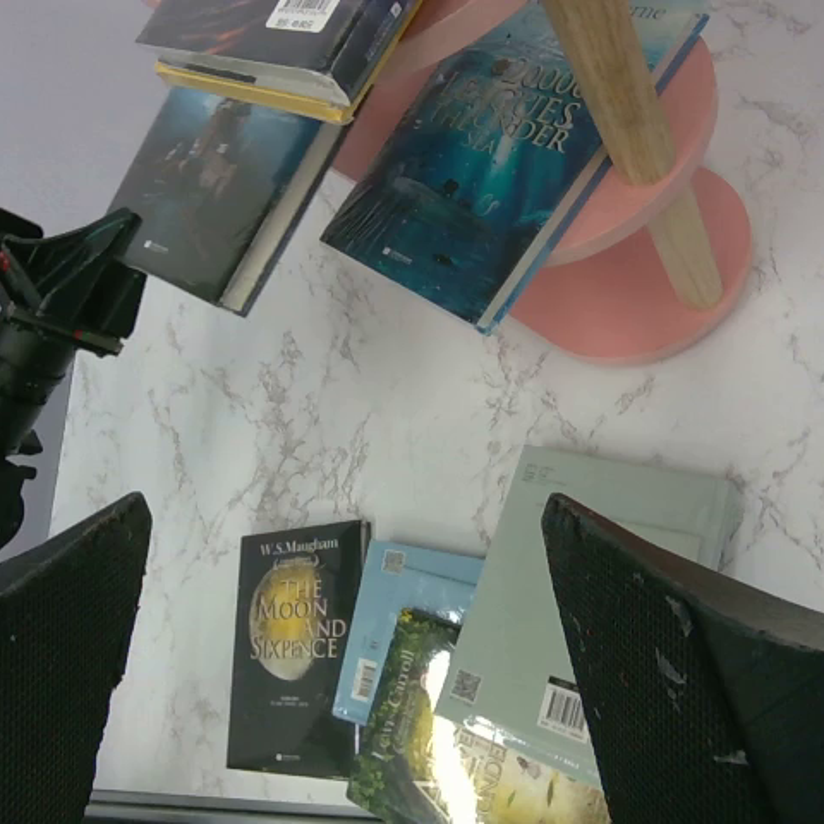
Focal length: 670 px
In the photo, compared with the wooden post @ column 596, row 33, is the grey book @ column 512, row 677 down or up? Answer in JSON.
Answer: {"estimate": "down"}
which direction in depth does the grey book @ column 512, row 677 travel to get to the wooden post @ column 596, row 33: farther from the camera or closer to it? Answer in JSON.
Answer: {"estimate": "closer"}
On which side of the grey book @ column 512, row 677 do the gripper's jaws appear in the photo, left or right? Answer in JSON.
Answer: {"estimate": "left"}
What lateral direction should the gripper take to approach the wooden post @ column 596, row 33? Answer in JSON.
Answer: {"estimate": "right"}
